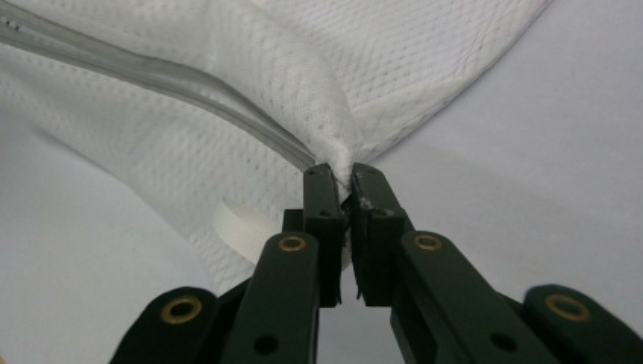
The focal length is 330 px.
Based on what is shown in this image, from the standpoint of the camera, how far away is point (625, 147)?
0.476 feet

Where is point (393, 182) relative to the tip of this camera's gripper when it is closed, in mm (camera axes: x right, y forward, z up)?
(28, 56, 6)

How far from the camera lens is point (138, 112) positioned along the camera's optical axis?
188 millimetres

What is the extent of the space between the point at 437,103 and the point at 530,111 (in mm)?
44

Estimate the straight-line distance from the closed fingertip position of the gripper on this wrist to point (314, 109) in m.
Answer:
0.045

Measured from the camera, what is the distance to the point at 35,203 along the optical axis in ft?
0.755

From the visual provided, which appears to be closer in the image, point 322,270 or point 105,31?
point 322,270

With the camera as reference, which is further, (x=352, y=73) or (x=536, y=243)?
(x=352, y=73)

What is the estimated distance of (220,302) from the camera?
0.061 meters

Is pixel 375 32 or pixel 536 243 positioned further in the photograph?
pixel 375 32

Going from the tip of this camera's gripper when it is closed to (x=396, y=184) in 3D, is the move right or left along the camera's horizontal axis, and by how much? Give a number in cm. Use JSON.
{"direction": "right", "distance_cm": 3.0}

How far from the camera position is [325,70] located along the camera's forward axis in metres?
0.163

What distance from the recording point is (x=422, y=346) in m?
0.063

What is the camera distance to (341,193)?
107 millimetres

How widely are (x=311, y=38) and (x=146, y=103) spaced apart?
105 millimetres

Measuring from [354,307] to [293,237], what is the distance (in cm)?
9.3

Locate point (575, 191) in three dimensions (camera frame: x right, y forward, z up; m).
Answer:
(0.113, 0.145, -0.005)

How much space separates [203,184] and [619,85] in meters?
0.209

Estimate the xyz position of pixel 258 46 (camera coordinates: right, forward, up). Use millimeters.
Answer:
(-31, 163, 67)

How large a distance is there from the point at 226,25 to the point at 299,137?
0.082 metres

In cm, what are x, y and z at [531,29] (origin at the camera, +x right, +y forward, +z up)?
(11.3, 17.5, 8.1)

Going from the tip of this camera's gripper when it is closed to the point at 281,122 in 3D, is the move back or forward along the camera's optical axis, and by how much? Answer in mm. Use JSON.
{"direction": "forward", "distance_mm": 38}

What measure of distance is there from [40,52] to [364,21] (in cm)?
21.0

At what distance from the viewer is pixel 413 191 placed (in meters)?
0.164

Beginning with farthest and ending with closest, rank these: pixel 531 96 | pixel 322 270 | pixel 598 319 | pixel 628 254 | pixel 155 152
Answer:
1. pixel 155 152
2. pixel 531 96
3. pixel 628 254
4. pixel 322 270
5. pixel 598 319

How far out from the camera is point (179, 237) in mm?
190

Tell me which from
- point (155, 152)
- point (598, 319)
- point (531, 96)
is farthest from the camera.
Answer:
point (155, 152)
